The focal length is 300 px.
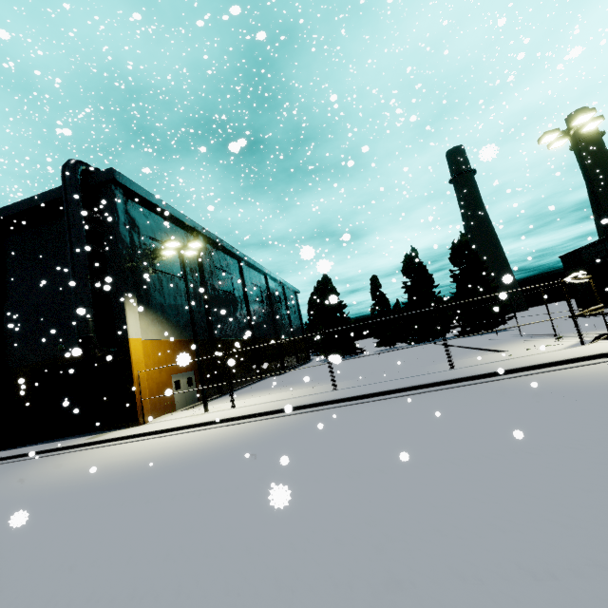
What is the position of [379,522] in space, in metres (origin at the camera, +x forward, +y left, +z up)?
(4.18, -1.04, -3.01)

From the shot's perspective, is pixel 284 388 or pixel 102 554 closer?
pixel 102 554

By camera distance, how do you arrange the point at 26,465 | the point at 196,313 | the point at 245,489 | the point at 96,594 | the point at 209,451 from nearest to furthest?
the point at 96,594 < the point at 245,489 < the point at 209,451 < the point at 26,465 < the point at 196,313

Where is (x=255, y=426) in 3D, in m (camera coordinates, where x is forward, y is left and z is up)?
(12.09, 1.95, -4.85)

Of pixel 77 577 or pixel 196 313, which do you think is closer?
pixel 77 577

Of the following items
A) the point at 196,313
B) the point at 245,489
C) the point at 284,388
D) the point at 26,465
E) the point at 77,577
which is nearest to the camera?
the point at 77,577

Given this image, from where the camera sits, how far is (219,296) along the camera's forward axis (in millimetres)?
31594

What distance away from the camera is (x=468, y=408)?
8508 mm

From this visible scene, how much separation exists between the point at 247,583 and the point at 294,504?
1712mm

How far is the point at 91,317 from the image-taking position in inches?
675

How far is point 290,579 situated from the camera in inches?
137

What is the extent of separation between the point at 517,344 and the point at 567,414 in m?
13.8

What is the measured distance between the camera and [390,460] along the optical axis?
6.16 metres

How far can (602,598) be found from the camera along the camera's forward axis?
2537mm

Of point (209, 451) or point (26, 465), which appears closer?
point (209, 451)

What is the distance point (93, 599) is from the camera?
12.6 ft

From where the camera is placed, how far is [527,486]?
14.1 ft

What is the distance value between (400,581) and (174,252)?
1888 centimetres

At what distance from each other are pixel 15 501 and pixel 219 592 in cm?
927

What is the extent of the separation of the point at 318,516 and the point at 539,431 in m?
4.74

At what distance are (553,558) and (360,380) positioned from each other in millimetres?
13964

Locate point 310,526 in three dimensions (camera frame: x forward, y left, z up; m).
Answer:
(4.44, -0.09, -3.25)

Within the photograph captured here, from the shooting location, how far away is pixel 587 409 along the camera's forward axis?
669cm
